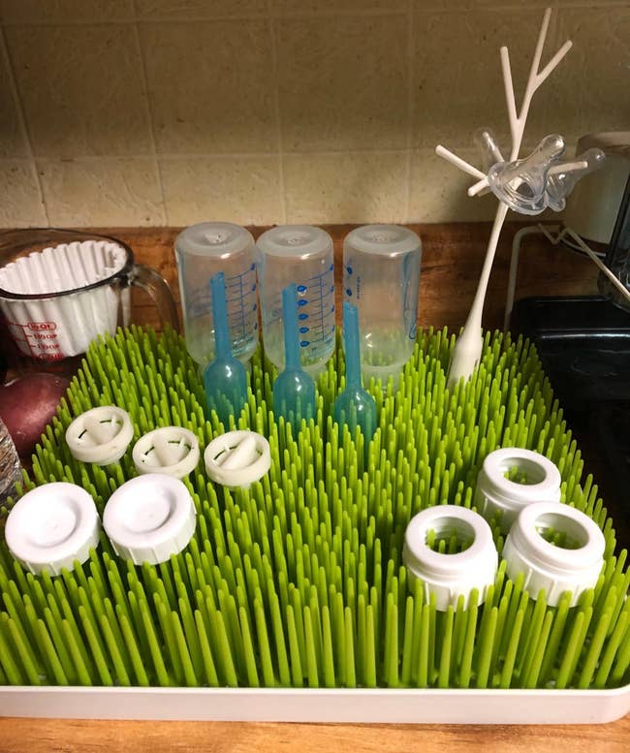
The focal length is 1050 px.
the white drying tree accessory long side: 24.3 cm
measured depth of the white drying tree accessory: 61.9 cm
farther object (the white bottle cap near (451, 565) | the clear plastic baby bottle near (384, 293)): The clear plastic baby bottle
the clear plastic baby bottle near (384, 293) width (real): 4.7 cm
width across the white bottle cap near (451, 565): 4.6 cm
